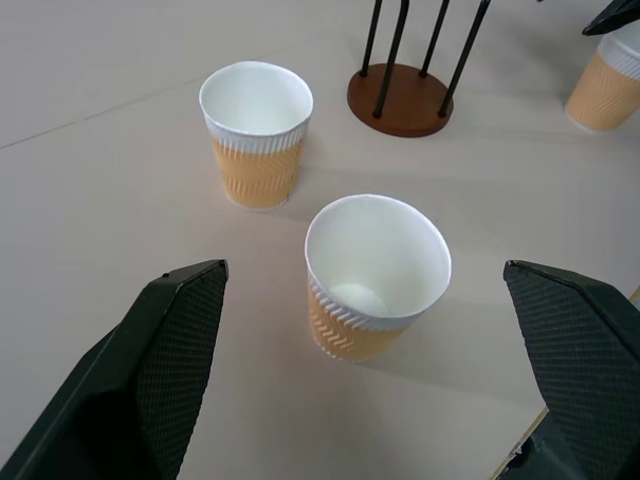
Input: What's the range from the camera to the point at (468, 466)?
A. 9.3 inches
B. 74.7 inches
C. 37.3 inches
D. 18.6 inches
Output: A
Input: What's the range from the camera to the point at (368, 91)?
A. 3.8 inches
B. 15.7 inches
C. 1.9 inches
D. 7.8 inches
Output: B
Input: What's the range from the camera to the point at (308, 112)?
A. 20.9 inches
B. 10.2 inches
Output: B
